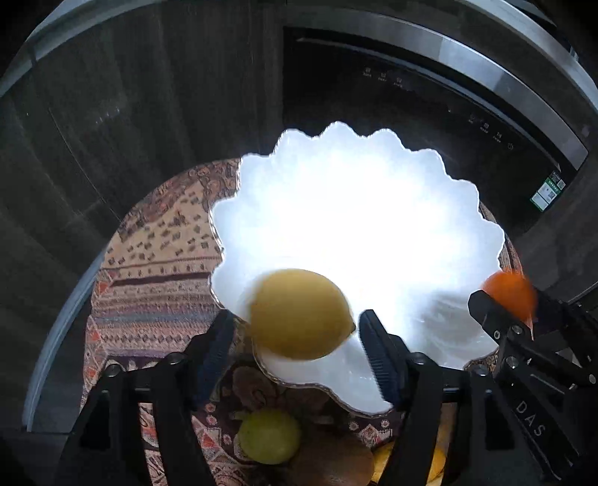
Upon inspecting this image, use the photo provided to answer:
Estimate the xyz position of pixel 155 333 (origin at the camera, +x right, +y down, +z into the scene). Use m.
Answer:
(-0.135, 0.076, 0.181)

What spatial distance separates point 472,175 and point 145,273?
526 millimetres

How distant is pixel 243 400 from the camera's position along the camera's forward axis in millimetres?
160

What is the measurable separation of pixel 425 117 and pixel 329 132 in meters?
0.212

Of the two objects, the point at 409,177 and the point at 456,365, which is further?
the point at 409,177

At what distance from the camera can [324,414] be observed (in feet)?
0.517

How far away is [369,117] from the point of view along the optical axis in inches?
14.14

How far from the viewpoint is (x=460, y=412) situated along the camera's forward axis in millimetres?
49

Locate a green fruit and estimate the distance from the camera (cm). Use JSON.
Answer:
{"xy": [268, 436], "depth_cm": 11.7}

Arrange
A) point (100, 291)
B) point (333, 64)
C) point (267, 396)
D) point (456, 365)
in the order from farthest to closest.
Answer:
1. point (333, 64)
2. point (100, 291)
3. point (267, 396)
4. point (456, 365)

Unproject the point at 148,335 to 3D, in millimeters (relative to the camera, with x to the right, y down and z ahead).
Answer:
(-144, 79, 179)

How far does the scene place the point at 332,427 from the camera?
0.151m

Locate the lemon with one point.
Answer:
(299, 314)

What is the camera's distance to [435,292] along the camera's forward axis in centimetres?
20.3

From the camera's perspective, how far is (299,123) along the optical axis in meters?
0.453

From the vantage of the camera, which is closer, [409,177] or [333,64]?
[409,177]

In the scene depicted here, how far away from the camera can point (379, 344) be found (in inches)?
3.27

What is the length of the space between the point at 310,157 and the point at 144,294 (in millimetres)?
230

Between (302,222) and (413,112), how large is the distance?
11.55 inches

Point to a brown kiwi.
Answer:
[336, 463]
